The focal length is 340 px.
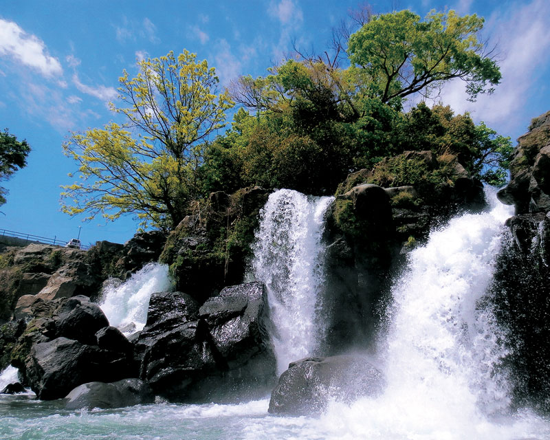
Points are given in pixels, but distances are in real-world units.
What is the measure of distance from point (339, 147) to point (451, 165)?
19.7 ft

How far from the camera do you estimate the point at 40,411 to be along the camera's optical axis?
734 centimetres

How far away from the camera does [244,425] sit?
6230 mm

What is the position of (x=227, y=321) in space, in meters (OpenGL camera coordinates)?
(-1.32, -2.81, -9.36)

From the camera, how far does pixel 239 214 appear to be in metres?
13.0

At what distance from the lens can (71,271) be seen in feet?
59.4

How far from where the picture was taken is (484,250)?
8.08m

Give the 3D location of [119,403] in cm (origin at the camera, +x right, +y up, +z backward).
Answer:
(-373, -439, -810)

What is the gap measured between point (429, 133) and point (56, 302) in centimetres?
1744

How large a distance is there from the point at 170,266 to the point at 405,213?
28.2ft

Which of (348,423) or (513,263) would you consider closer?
(348,423)

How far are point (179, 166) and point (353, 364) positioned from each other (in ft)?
47.6

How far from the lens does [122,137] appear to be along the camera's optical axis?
19.0 meters

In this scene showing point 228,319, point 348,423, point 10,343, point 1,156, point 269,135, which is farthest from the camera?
point 1,156

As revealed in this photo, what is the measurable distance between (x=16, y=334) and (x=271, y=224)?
10348mm

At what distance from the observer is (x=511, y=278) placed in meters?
7.54

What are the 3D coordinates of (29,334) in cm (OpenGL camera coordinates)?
(-813, -378, -1117)

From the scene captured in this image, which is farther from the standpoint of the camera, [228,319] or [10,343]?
[10,343]

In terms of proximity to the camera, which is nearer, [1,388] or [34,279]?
[1,388]

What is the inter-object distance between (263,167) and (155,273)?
282 inches

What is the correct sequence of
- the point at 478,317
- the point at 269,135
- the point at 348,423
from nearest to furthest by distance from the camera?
the point at 348,423 < the point at 478,317 < the point at 269,135

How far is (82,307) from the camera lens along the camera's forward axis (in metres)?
10.6

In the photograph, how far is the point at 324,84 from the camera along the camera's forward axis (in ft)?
58.3
